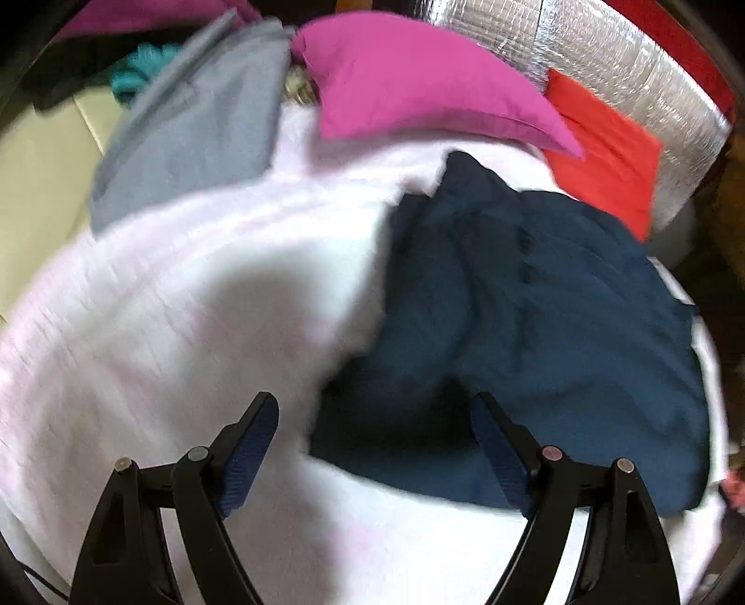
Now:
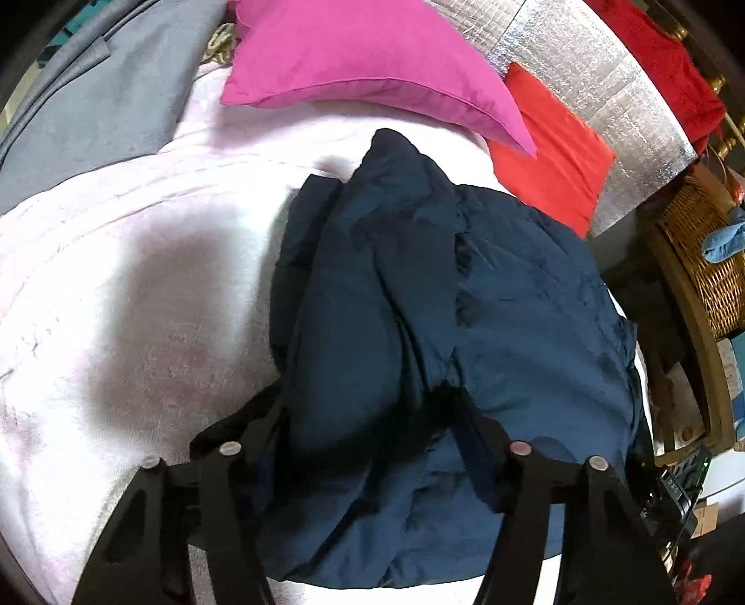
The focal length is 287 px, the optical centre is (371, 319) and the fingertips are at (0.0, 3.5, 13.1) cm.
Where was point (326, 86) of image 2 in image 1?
[401, 119]
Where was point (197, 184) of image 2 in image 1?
[309, 200]
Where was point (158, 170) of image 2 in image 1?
[267, 190]
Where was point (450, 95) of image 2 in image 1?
[499, 114]
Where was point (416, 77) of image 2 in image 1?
[469, 104]
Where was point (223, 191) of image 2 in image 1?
[333, 206]
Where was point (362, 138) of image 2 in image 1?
[436, 159]
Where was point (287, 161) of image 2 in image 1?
[377, 182]
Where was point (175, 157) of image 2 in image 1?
[279, 181]
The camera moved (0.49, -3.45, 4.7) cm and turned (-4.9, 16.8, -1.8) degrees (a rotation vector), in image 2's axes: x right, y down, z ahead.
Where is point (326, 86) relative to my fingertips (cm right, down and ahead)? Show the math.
Same point in image 1: (401, 119)
Lens distortion: too large to triangulate
Depth: about 16.1 cm
Right of the camera: about -3.4 cm
Down from the camera: about -17.5 cm
Offset = (right, down, depth) - fingertips = (-3.4, -17.5, 16.1) - (0.0, 3.5, 13.1) = (-3.4, -21.0, 3.0) cm
Would closing now pinch that exact spot? no
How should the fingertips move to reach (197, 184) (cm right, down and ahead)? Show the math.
Same point in image 1: (309, 200)
Lens distortion: too large to triangulate
Depth: about 16.5 cm
Right of the camera: about -12.8 cm
Down from the camera: about -9.9 cm
Offset = (right, down, depth) - fingertips = (-12.8, -9.9, 16.5) - (0.0, 3.5, 13.1) = (-12.8, -13.4, 3.4) cm
Would closing now pinch that exact spot? no
